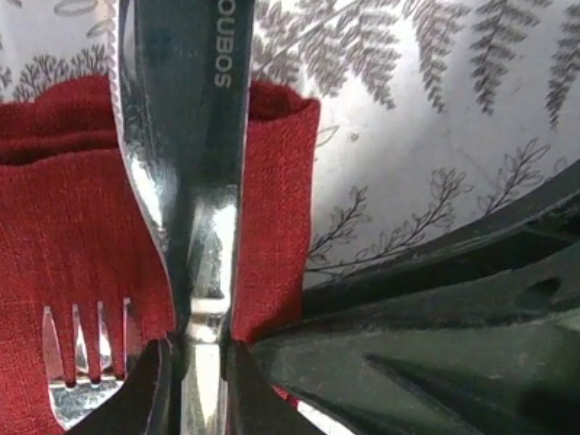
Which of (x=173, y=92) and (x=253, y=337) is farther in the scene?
(x=253, y=337)

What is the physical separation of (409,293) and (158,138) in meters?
0.078

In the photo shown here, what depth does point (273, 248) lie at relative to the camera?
15.5 centimetres

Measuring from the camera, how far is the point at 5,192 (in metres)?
0.133

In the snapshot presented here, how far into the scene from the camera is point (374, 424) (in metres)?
0.156

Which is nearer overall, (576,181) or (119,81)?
(119,81)

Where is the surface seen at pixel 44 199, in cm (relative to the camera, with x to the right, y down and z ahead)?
(-5.6, -0.4, 13.7)

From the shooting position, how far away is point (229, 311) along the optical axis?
134 millimetres

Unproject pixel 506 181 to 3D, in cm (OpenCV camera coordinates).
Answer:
(5.7, -0.9, 17.6)

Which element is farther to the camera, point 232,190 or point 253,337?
point 253,337

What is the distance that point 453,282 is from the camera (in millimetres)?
156

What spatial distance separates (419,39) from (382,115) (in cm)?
1.9

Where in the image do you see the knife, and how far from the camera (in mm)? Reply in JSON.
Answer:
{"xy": [189, 87], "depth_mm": 113}

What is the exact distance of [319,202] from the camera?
0.561 feet

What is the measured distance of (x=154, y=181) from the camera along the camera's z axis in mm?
118

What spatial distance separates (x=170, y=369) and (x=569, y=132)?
120 millimetres

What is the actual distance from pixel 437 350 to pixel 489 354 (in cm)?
1.0

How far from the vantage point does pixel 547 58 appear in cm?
16.4
